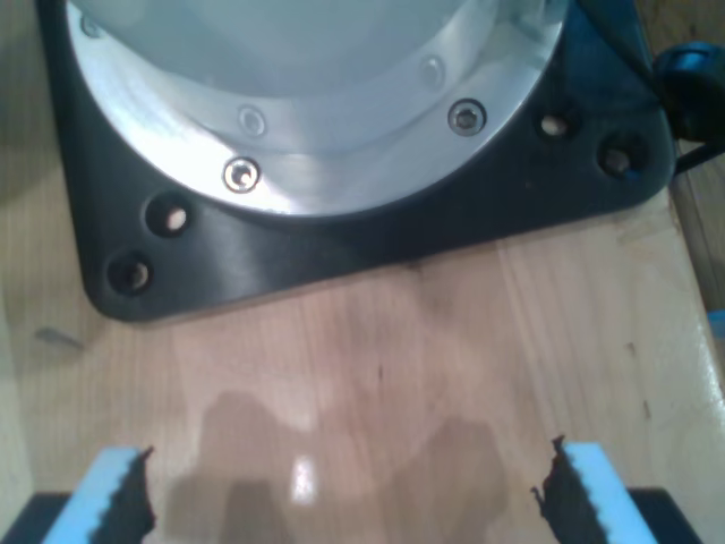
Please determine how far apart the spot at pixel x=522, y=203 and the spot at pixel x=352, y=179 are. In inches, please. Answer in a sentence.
Between the spot at pixel x=522, y=203 and the spot at pixel x=352, y=179, the distance is 1.7 inches.
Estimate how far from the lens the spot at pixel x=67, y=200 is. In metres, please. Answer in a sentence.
The depth of the spot at pixel x=67, y=200 is 0.181 metres.
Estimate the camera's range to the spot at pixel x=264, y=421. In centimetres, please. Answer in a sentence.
The spot at pixel x=264, y=421 is at a depth of 17.0 centimetres.
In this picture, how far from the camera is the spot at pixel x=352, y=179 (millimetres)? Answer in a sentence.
The range from the camera to the spot at pixel x=352, y=179 is 153 millimetres.
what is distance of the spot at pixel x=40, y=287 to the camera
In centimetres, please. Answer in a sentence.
Looking through the camera, the spot at pixel x=40, y=287 is about 17.9 centimetres away.
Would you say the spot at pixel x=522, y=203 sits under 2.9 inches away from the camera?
no
